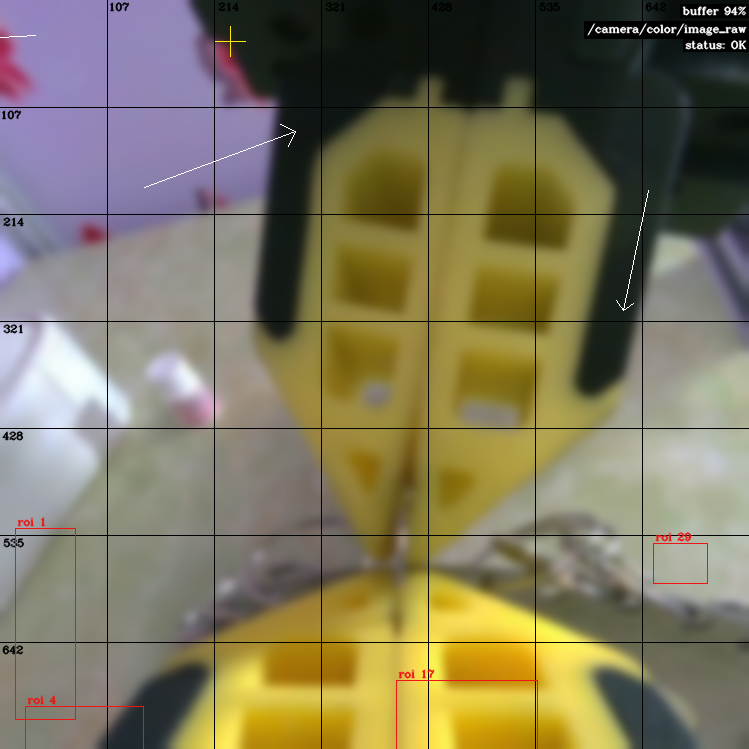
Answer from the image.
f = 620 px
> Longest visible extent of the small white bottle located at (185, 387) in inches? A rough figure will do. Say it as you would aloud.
Two inches
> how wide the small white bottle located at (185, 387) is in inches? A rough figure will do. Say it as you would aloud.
One inch
